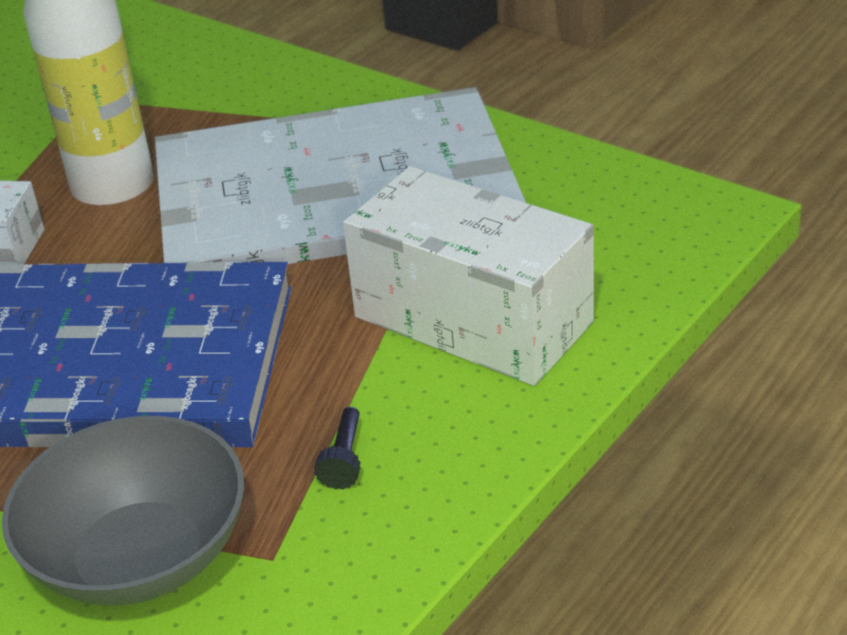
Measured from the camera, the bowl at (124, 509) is 78.4 cm away.
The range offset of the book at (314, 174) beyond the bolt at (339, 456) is 23.3 cm.
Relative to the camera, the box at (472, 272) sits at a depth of 82.1 cm.
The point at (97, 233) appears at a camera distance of 100.0 cm.
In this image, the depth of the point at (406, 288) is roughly 86.2 cm.
